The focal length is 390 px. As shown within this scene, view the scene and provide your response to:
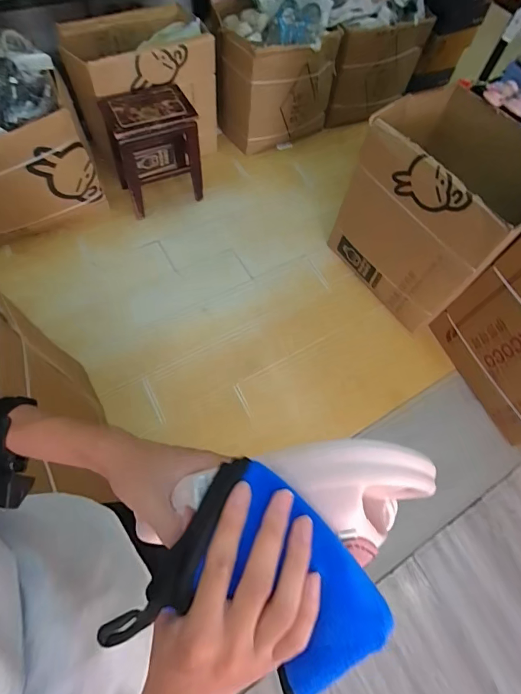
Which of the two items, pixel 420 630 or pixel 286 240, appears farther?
pixel 286 240

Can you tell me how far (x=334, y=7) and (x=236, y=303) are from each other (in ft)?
5.210

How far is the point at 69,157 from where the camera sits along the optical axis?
1595mm

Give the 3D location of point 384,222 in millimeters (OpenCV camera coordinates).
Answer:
(524, -539, 1589)

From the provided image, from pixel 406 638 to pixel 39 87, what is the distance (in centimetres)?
236.7

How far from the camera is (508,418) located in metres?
1.631

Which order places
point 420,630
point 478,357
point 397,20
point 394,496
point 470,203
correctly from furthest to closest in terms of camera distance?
point 397,20 → point 478,357 → point 420,630 → point 470,203 → point 394,496

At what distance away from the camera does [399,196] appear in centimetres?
143.9

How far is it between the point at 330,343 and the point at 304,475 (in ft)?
4.683

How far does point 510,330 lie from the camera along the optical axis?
4.582 feet

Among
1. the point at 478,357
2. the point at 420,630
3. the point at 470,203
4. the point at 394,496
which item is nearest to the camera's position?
the point at 394,496

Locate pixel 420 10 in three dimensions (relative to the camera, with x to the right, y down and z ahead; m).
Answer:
(0.848, -1.795, 1.846)

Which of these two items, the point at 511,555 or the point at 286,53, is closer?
the point at 511,555

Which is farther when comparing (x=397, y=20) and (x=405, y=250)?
(x=397, y=20)

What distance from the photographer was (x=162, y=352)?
176.7 centimetres

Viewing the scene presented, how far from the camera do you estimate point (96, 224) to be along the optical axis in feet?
6.453

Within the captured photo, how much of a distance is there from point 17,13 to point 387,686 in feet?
9.772

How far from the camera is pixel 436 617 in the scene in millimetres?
1437

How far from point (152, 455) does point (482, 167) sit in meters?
1.741

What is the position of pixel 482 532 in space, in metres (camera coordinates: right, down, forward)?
(0.815, 0.664, 1.518)

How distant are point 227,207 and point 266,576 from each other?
6.679ft

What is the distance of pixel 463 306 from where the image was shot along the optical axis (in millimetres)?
1595

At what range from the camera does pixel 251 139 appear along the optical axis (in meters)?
2.200
